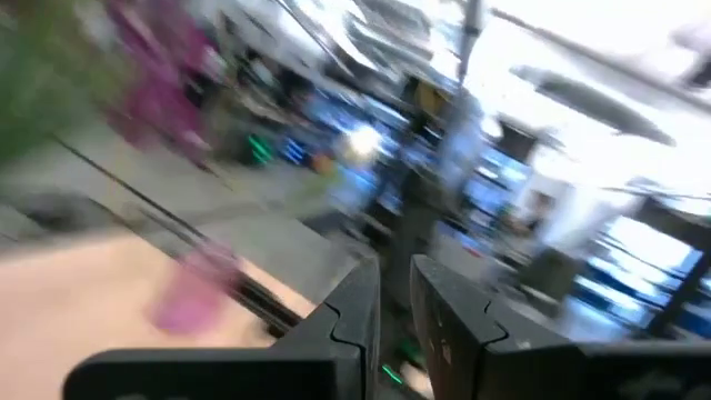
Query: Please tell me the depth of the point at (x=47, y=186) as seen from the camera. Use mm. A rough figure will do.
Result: 2191 mm
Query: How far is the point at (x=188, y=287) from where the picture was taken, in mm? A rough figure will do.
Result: 314 mm
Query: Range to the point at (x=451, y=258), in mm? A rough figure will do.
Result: 1196 mm
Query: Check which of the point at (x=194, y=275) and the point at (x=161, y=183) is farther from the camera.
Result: The point at (x=161, y=183)
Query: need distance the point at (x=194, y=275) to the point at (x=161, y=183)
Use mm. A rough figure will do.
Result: 3094 mm
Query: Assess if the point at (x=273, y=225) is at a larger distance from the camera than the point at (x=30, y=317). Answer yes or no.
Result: Yes
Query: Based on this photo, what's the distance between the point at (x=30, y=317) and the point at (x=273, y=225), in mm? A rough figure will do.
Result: 3139 mm
